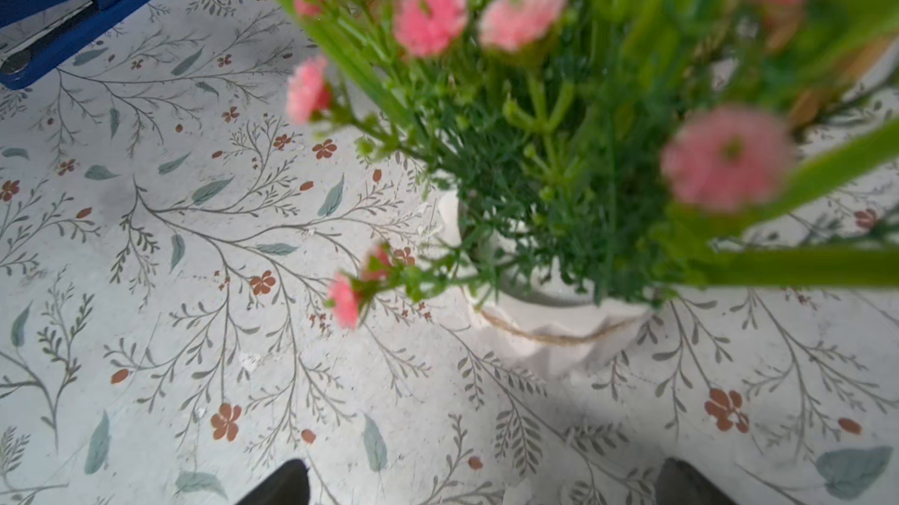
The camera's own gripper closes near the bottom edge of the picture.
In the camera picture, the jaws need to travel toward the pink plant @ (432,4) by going up.
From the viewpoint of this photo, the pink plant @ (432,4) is 5.2 centimetres away.
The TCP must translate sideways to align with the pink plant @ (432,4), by 0.9 centimetres left.
